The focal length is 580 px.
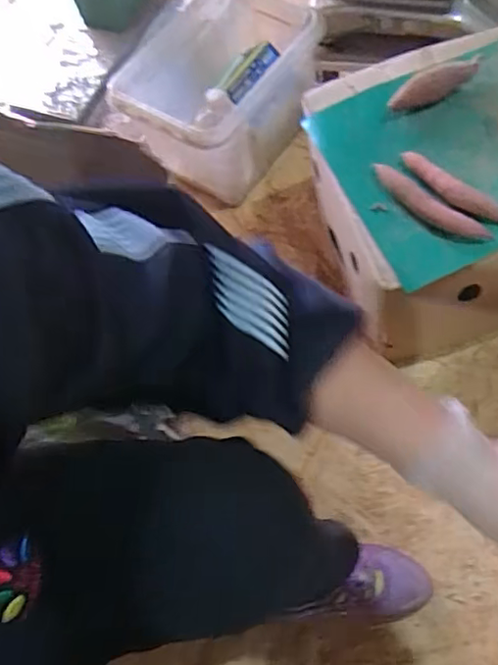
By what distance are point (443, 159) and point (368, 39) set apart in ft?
1.029

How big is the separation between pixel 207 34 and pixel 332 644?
0.900 m

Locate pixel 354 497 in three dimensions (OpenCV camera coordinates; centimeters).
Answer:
(14.6, 22.6, 74.1)

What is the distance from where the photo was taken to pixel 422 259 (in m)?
0.653

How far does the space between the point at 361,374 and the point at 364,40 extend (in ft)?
2.388

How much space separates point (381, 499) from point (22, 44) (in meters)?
0.972

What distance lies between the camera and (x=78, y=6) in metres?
1.083

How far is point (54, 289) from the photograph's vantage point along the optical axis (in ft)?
0.855

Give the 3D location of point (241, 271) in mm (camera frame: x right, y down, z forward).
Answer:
(0, -30, 325)

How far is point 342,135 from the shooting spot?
736 millimetres

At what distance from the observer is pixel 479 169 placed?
0.695 m

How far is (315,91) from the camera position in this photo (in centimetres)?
76.5

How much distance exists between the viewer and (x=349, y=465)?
76.4cm

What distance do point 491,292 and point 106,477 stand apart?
0.542m

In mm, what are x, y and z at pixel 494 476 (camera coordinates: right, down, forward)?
(167, 99, 357)

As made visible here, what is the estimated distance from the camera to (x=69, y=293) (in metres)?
0.264

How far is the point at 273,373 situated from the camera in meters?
0.332

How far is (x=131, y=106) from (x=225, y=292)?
603 millimetres
